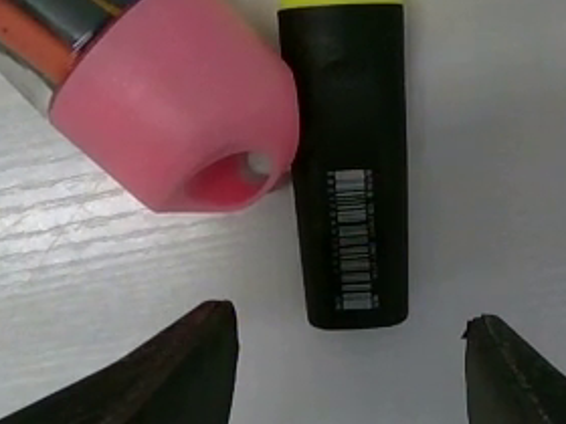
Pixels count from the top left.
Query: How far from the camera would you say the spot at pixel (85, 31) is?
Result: 15.1cm, roughly.
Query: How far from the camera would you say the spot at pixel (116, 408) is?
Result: 9.6cm, roughly.
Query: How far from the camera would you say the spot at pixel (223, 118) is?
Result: 15.2cm, roughly.
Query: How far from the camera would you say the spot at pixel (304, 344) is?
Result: 19.4cm, roughly.
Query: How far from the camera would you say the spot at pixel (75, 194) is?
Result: 19.4cm, roughly.
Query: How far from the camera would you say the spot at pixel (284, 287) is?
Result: 19.3cm, roughly.
